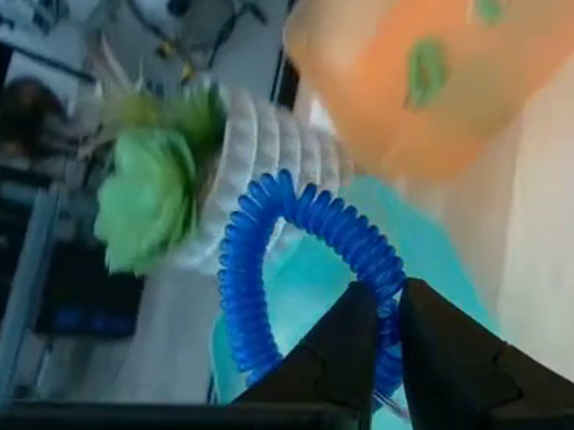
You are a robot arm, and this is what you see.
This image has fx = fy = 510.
Can you tell me which is farther away, pixel (294, 174) or pixel (50, 8)?

pixel (50, 8)

how far between pixel (468, 25) and pixel (68, 246)
Use m.

2.81m

camera to pixel (272, 30) distance pls
Use m.

2.30m

What depth would a depth sensor at the camera report for pixel (468, 25) in m?

0.33m

Depth ordering question: pixel (68, 246) in front of pixel (347, 329) relative to the camera?

no

Could you tell me how far apart pixel (50, 8) and pixel (152, 75) really are in m?

1.39m

